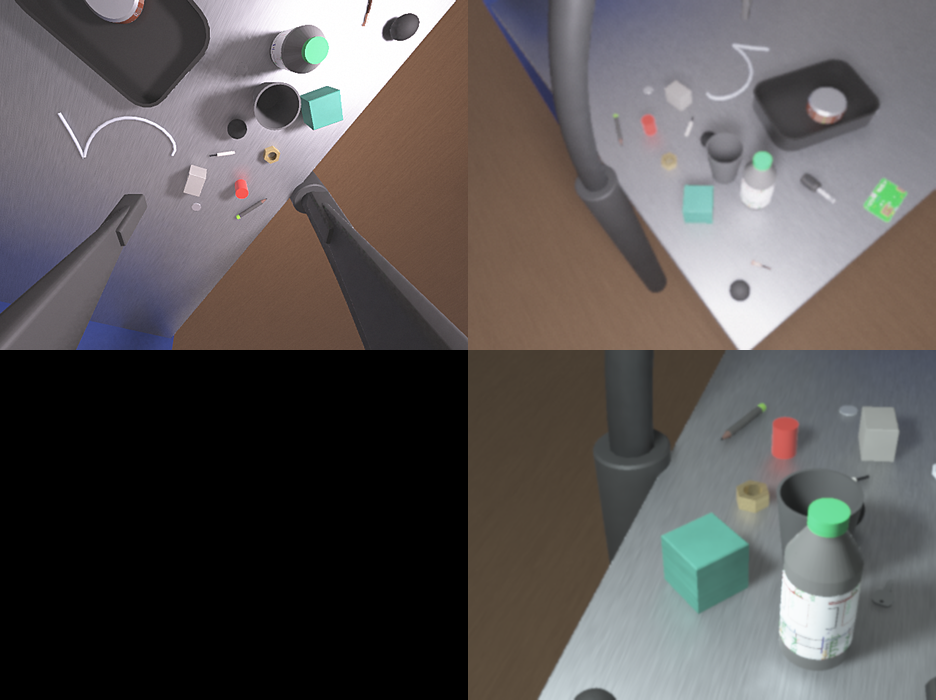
(1) Check whether the distance from the camera to the plug at column 223, row 153 is below 93 cm.
Solution: yes
(2) Roughly how far is the bottle at column 299, row 49 from the nut at column 273, row 158 in the actual scene? Give it in cm. Reply in plain English.
Solution: The Euclidean distance from the bottle at column 299, row 49 to the nut at column 273, row 158 measures 24.3 cm.
(3) I want to know how far the bottle at column 299, row 49 is from the camera. Give it in cm. Reply in plain English.
Solution: The bottle at column 299, row 49 sits 29.3 cm from the camera.
(4) distance camera the tray at column 131, row 46
Give it in cm. Reply in plain English.
Solution: The estimated depth of the tray at column 131, row 46 from the camera is 38.5 cm.
(5) So which is further, the block at column 322, row 107 or the nut at column 273, row 158? Reply in plain English.
Solution: Between the block at column 322, row 107 and the nut at column 273, row 158, the greater distance from the camera belongs to the nut.
